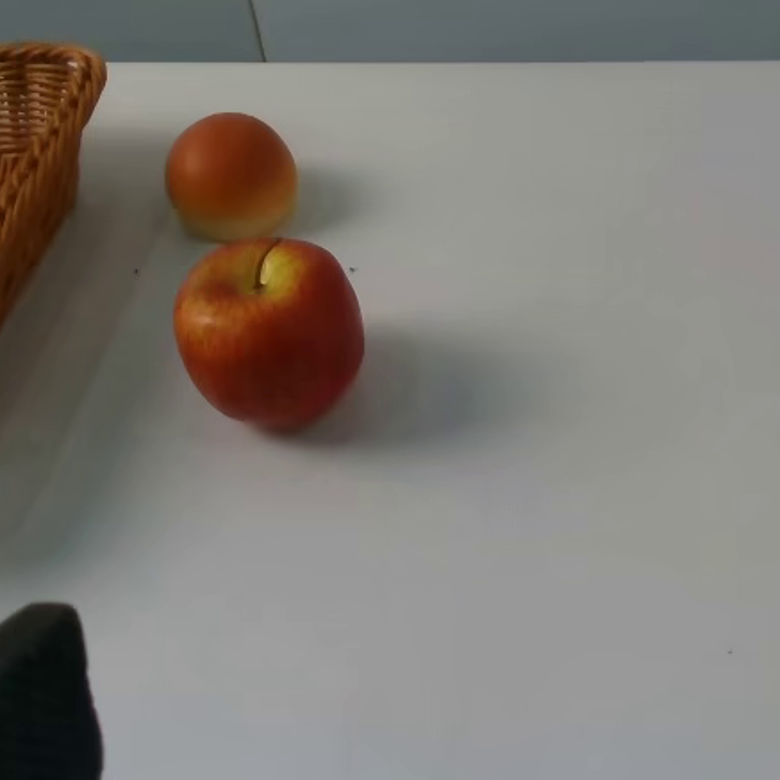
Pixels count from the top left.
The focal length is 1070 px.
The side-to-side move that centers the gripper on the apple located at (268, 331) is 8.3 cm to the left.
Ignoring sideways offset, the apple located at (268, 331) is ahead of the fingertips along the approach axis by 29.9 cm.
